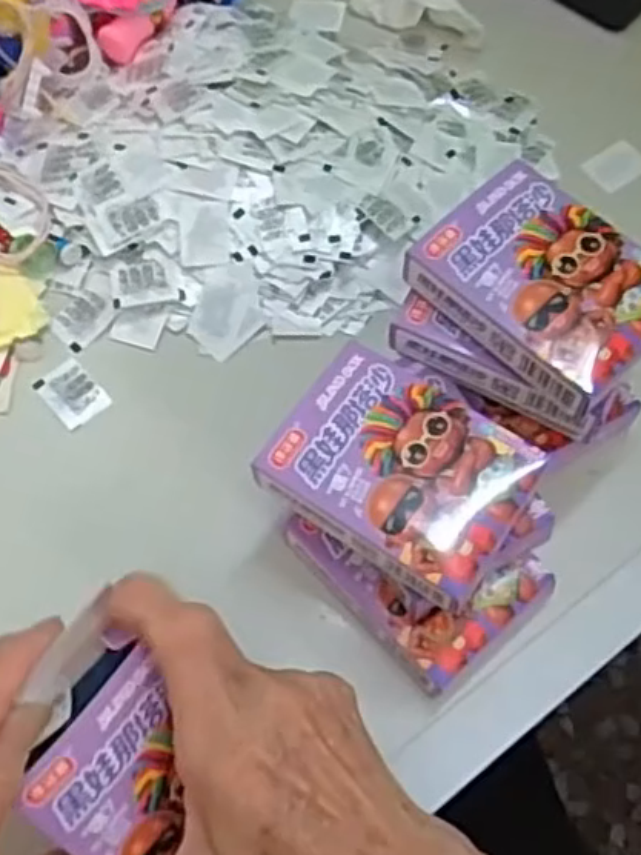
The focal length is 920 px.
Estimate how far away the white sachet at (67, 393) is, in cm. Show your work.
Edge pixels: (52, 369), (93, 418)
Physical size: about 3.0 cm
Size in pixels = sqrt((93 - 52)^2 + (418 - 369)^2) = 64 px
Depth = focal length * physical size / size in pixels = 920 * 3.0 / 64 = 43.1 cm
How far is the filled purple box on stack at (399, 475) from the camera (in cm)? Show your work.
Edge pixels: (300, 399), (503, 548)
Physical size: about 9.4 cm
Size in pixels = sqrt((503 - 300)^2 + (548 - 399)^2) = 252 px
Depth = focal length * physical size / size in pixels = 920 * 9.4 / 252 = 34.3 cm
